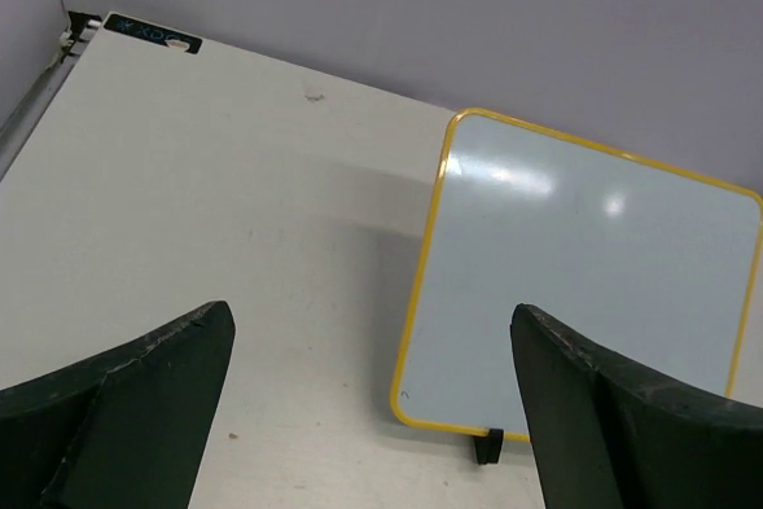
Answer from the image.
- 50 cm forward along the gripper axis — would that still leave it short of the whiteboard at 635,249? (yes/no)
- No.
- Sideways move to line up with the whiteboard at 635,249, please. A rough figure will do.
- Right: 24 cm.
